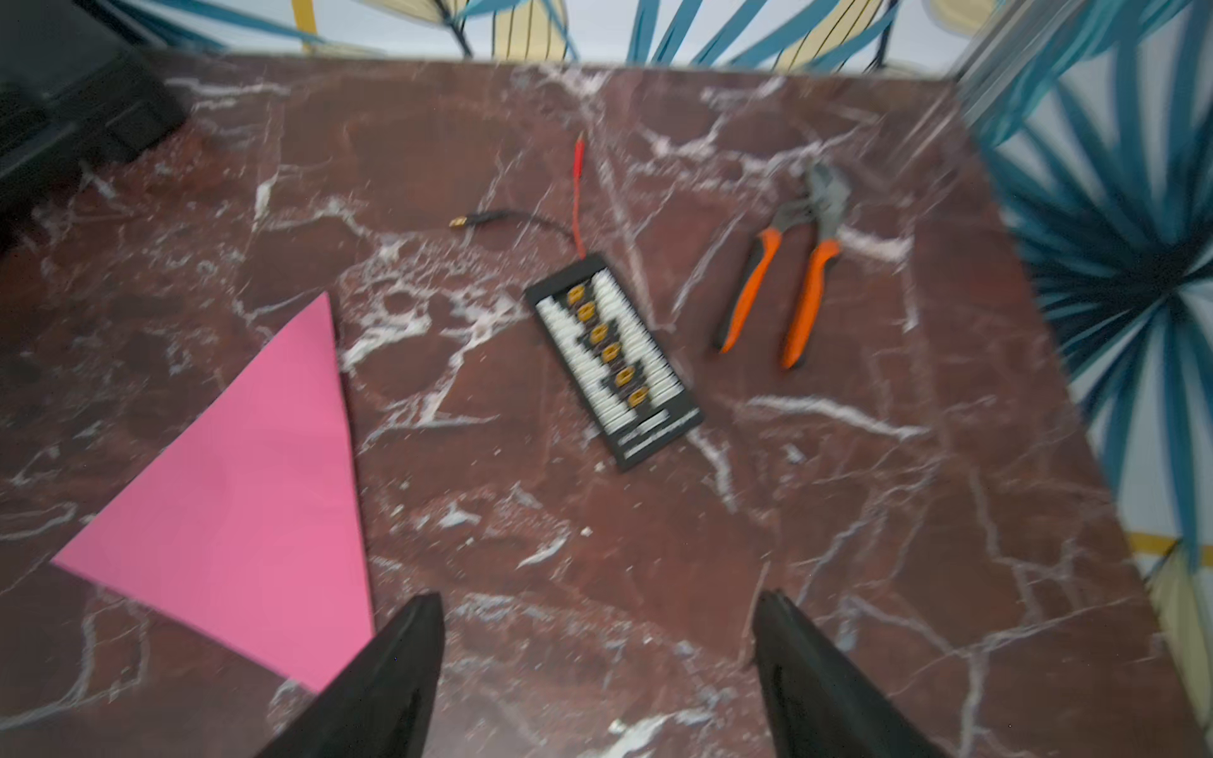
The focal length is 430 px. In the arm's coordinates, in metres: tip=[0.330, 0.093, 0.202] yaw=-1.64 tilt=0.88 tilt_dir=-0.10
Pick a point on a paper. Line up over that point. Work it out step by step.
Paper: at (229, 535)
Going straight down, the gripper lands at: (584, 589)
Offset right in the image ≈ -0.227 m
Offset up in the image ≈ 0.027 m
Image right, in the arm's axes = (cos(yaw), sin(yaw)) = (cos(-1.64), sin(-1.64)) = (-0.069, -0.998)
Image up, in the arm's axes = (-sin(yaw), cos(yaw)) = (0.998, -0.069)
Move = offset right × image right + offset up × image up = -0.227 × (-0.069, -0.998) + 0.027 × (0.998, -0.069) = (0.043, 0.225) m
Goal = tip + move = (0.330, 0.093) + (0.043, 0.225) = (0.373, 0.318) m
Distance to move = √(0.043² + 0.225²) = 0.229 m
Already lined up (within 0.02 m)? 0.229 ≥ 0.02, so no
